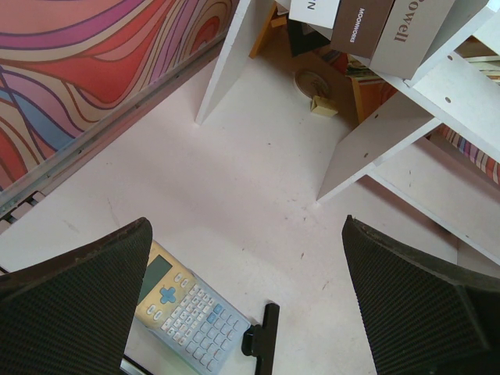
Input: Looking at the image, how far left or right of the fingertips is the calculator? Tell me briefly.
Output: It's 7.5 cm to the left.
Input: Tell me the sideways offset of the white shelf board @ [424, 176] relative to the end effector. Tell me briefly.
Output: For the white shelf board @ [424, 176]: 27.3 cm to the right.
Input: distance from camera to the calculator? Tell me briefly.
Output: Maybe 35.9 cm.
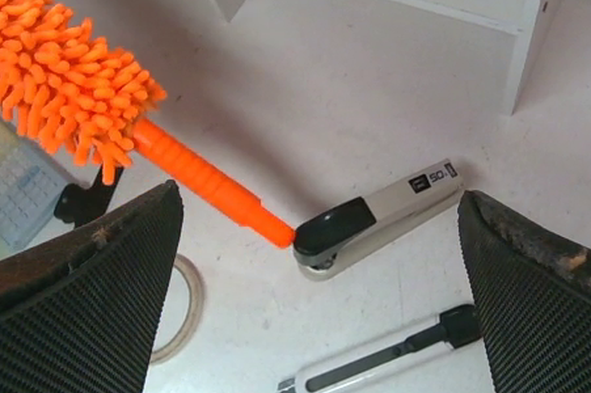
Input: Looking at the image, how far left or right of the fingertips is the ribbed orange handle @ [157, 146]? Tell me briefly.
Output: It's 11.4 cm to the left.
Input: distance from camera to the ribbed orange handle? Tell me briefly.
Output: Maybe 35.3 cm.
